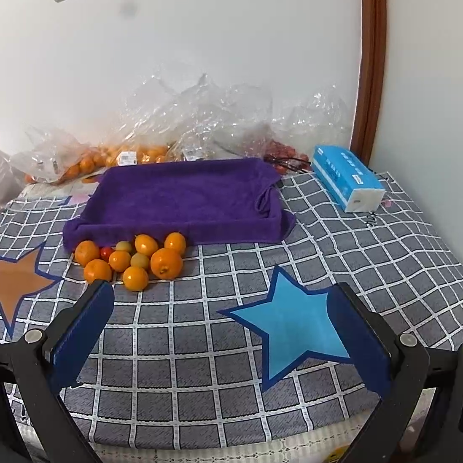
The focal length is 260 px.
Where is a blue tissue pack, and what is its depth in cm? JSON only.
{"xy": [354, 187], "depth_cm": 39.9}
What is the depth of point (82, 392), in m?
0.199
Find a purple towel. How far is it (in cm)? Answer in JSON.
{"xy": [209, 200], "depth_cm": 47.5}
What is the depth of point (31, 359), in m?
0.050
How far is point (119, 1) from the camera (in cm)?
44.0
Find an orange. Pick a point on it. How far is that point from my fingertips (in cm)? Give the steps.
Where the fingertips would meet: at (222, 280), depth ≈ 12.9 cm
Orange: at (167, 261), depth ≈ 32.4 cm
Forward = object depth − fingertip depth = 32.4 − 12.9 = 19.5 cm
Right of the fingertips ≈ -6.9 cm
Down from the fingertips ≈ 3.1 cm
Distance = √(forward² + right² + down²) = √(19.5² + (-6.9)² + 3.1²) = 20.9 cm
